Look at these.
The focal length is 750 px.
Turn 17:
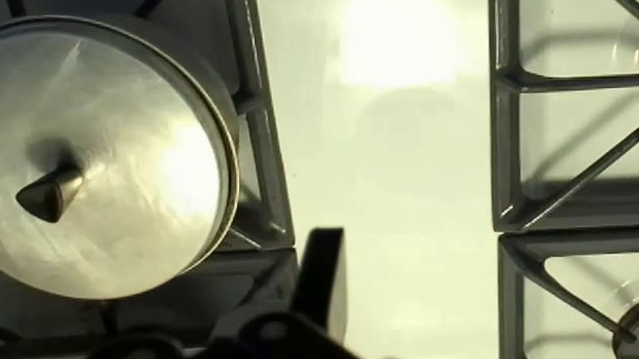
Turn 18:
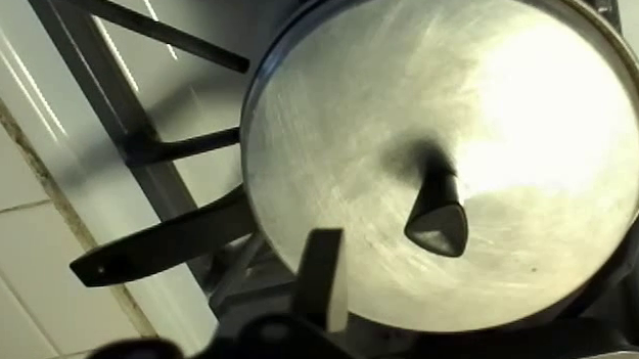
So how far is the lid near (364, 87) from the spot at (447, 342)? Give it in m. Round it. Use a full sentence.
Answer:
From the lid near (364, 87) to the spot at (447, 342) it is 0.22m.
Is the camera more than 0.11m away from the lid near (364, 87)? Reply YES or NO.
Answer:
YES.
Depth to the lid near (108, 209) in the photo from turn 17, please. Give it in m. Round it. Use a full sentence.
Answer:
The lid near (108, 209) in the photo from turn 17 lies at roughly 0.41m from the camera.
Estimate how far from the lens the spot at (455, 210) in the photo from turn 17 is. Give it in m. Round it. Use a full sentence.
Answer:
In camera coordinates, the spot at (455, 210) in the photo from turn 17 has a depth of 0.51m.
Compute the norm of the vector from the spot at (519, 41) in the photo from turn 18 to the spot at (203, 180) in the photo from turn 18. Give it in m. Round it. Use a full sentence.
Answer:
Going straight from the spot at (519, 41) in the photo from turn 18 to the spot at (203, 180) in the photo from turn 18 covers 0.24m.
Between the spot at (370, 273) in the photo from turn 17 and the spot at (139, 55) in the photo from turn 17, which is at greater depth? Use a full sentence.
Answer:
Between the spot at (370, 273) in the photo from turn 17 and the spot at (139, 55) in the photo from turn 17, the one lying at greater depth is the spot at (370, 273) in the photo from turn 17.
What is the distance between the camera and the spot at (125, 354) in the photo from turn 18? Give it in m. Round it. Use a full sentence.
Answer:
The depth of the spot at (125, 354) in the photo from turn 18 is 0.11m.
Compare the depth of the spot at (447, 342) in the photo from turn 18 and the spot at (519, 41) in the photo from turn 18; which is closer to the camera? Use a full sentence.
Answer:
For the spot at (447, 342) in the photo from turn 18 versus the spot at (519, 41) in the photo from turn 18, closer to the camera is the spot at (519, 41) in the photo from turn 18.
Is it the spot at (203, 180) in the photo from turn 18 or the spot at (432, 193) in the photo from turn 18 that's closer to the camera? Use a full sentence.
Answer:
Of the spot at (203, 180) in the photo from turn 18 and the spot at (432, 193) in the photo from turn 18, nearest the camera position is the spot at (432, 193) in the photo from turn 18.
